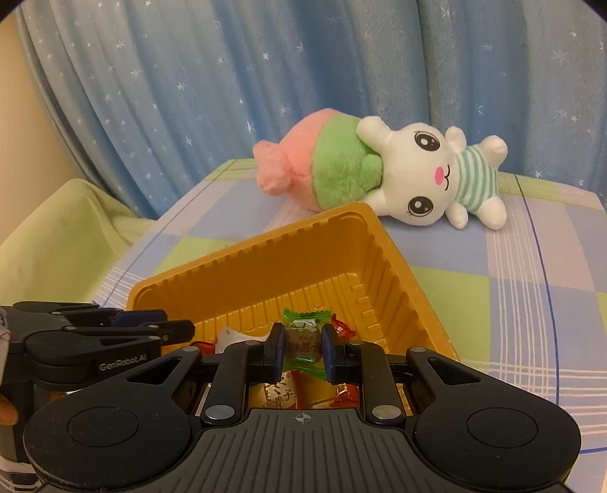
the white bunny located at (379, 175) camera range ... 31.1cm
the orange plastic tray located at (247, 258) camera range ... 27.3cm
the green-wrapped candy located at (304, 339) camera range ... 13.4cm
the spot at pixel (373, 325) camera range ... 24.8cm
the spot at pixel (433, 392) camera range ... 6.2cm
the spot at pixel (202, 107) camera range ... 61.6cm
